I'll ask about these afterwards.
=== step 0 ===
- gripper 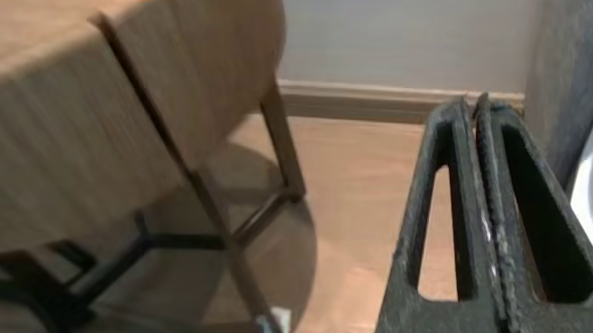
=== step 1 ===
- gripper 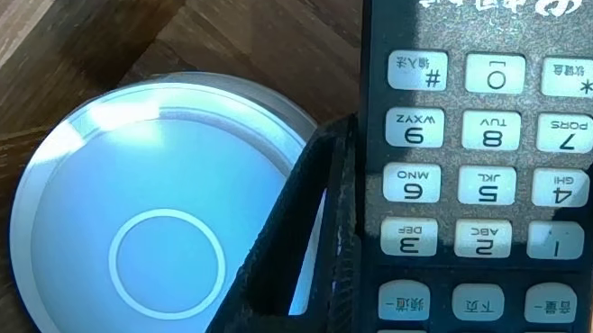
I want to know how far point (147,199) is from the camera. ~5 inches
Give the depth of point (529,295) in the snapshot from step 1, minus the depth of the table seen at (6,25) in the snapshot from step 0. -10 inches
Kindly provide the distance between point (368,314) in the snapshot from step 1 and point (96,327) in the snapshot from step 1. ~3 inches
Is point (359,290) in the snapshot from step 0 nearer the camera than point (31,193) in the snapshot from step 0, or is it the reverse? Point (31,193) in the snapshot from step 0
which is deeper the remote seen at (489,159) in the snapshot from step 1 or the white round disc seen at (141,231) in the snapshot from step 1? The white round disc
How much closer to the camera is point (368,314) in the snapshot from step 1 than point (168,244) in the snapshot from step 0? 30 inches
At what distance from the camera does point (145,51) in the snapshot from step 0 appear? ~14 inches
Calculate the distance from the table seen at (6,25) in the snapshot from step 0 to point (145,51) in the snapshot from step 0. ~3 inches
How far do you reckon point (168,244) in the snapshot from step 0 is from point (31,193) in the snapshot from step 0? ~19 inches
